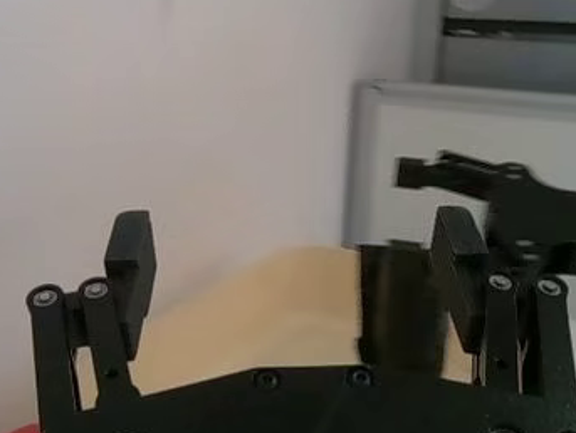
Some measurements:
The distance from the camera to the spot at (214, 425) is 4.2 in.
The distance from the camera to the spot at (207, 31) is 23.5 in.
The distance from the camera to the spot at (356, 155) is 37.1 in.
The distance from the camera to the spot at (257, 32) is 26.5 in.
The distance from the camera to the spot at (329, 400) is 4.4 in.
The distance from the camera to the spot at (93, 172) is 19.7 in.
